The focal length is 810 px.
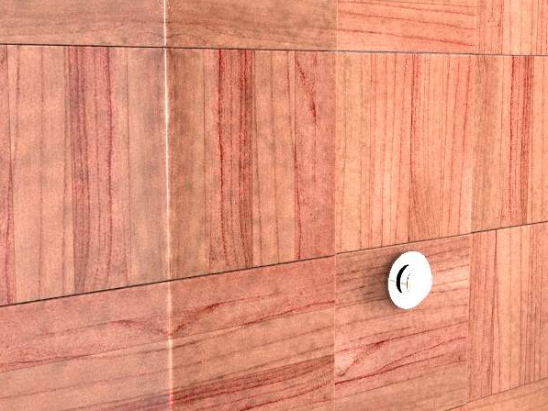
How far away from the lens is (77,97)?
1.01 m

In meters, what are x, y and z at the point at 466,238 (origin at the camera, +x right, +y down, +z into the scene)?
(0.16, 0.03, 0.68)

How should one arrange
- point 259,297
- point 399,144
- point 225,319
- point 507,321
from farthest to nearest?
point 225,319, point 259,297, point 399,144, point 507,321

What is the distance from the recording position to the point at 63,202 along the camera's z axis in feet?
3.34

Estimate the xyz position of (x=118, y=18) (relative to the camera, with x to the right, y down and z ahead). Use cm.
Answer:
(-20, -24, 103)

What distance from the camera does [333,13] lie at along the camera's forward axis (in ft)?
2.59

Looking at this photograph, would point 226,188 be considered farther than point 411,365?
Yes

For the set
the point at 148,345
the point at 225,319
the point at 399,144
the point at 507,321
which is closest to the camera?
the point at 507,321

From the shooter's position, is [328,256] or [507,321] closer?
[507,321]

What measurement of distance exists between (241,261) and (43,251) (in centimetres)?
25

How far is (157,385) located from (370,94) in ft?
1.88

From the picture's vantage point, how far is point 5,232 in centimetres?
98

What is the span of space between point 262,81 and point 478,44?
0.31 metres

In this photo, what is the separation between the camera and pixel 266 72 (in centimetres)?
89

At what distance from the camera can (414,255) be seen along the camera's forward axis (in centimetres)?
73

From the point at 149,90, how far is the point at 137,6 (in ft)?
0.36

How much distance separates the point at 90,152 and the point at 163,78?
14 cm

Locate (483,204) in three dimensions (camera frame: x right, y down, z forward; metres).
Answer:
(0.17, 0.00, 0.66)

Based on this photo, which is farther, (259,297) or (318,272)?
(259,297)

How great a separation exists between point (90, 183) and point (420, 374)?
50 cm

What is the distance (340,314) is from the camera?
821 mm

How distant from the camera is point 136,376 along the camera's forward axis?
1.11m

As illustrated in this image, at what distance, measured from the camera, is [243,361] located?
3.21 feet
